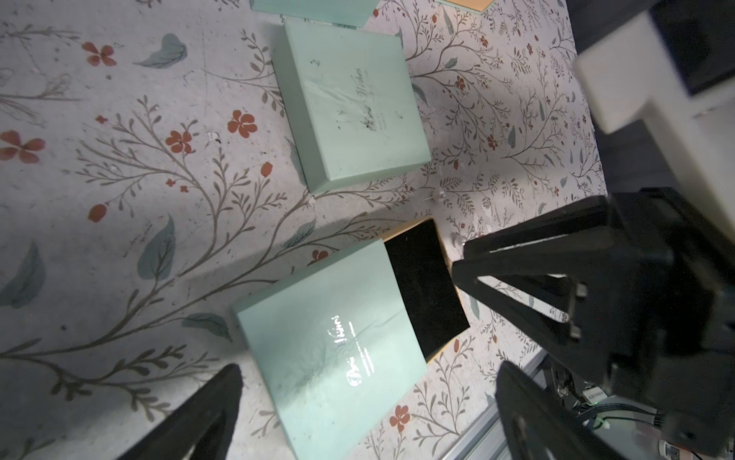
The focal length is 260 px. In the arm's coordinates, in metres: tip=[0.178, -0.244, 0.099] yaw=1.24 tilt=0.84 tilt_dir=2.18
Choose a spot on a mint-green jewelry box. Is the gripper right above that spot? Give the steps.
Mint-green jewelry box: at (340, 69)
Where the gripper would land: (317, 348)
Offset right in the image ≈ 0.011 m
Offset up in the image ≈ 0.157 m
Image right, in the arm's axes = (cos(yaw), sin(yaw)) = (cos(1.24), sin(1.24)) = (0.325, 0.946)
Image up, in the arm's axes = (-sin(yaw), cos(yaw)) = (-0.946, 0.325)
Move = offset right × image right + offset up × image up = 0.011 × (0.325, 0.946) + 0.157 × (-0.946, 0.325) = (-0.145, 0.061) m
Target = tip + move = (0.178, -0.244) + (-0.145, 0.061) = (0.033, -0.183) m
Distance to move = √((-0.145)² + 0.061²) = 0.157 m
Lined up (within 0.02 m)? 0.157 ≥ 0.02, so no
